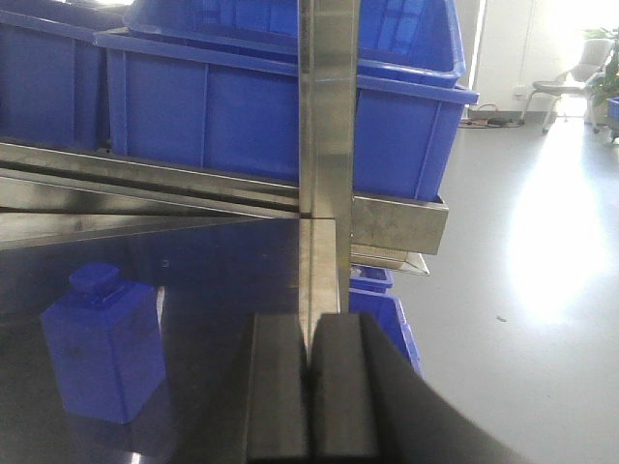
Operator: At what distance from the camera does pixel <560, 216> appear? Round it. Answer in a sentence.
Robot: It's roughly 104 inches from the lens.
Operator: distance camera pixel <199, 66>
Round it. Tell me briefly.
Robot: 23 inches from the camera.
Operator: How far is pixel <199, 66> away from pixel <560, 216>? Round it. Tell me briefly.
Robot: Close to 102 inches.
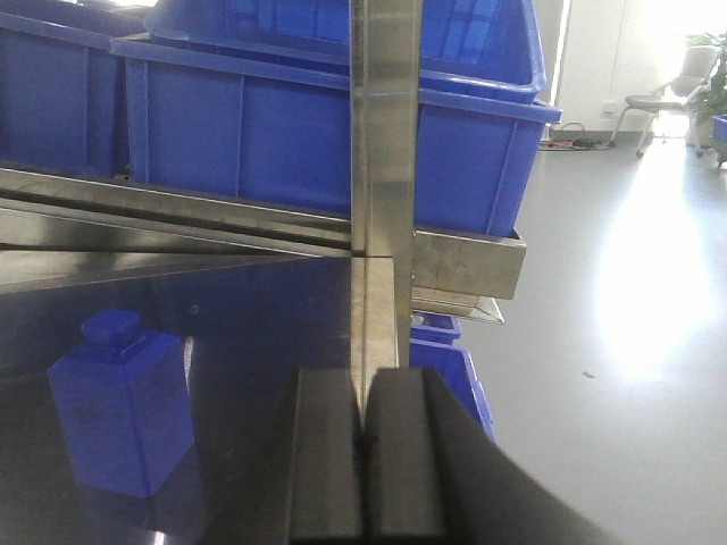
Operator: At what distance from the camera does pixel <295, 66> appear? Round it. Answer in a sentence.
Robot: It's roughly 23 inches from the lens.
Operator: distance camera pixel <189, 203>
Round it. Tell me briefly.
Robot: 24 inches from the camera.
Operator: How far is pixel <613, 444> away from pixel <189, 203>? Round it. Tell me briefly.
Robot: Close to 51 inches.
